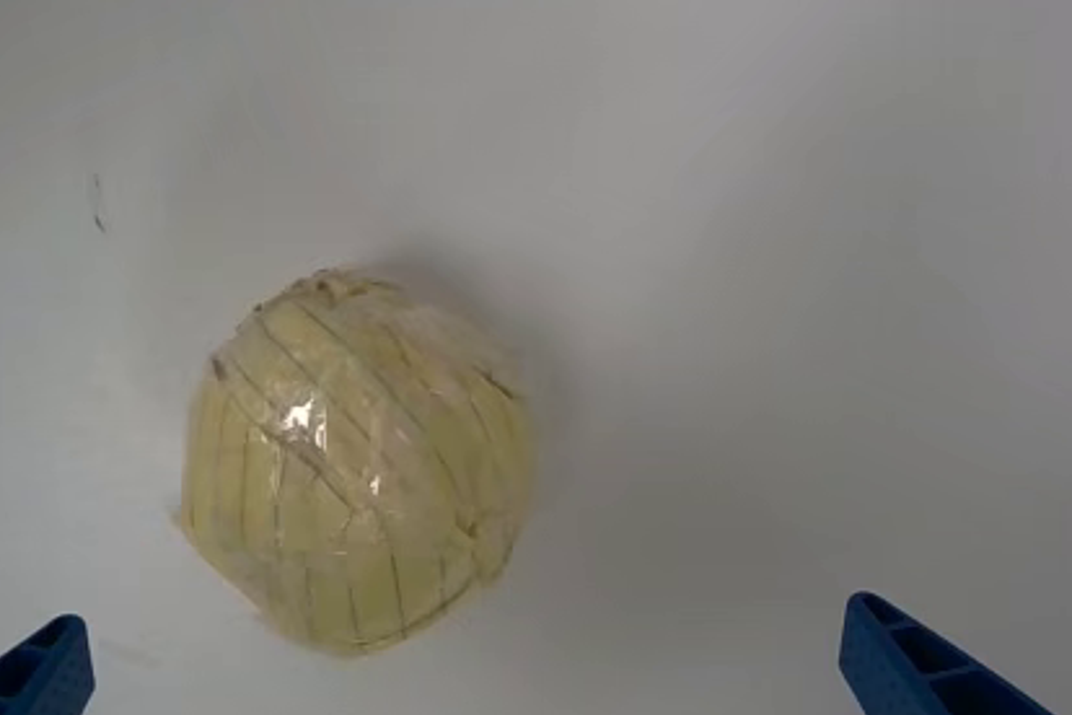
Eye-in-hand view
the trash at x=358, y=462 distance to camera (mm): 166
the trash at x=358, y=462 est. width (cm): 6.4
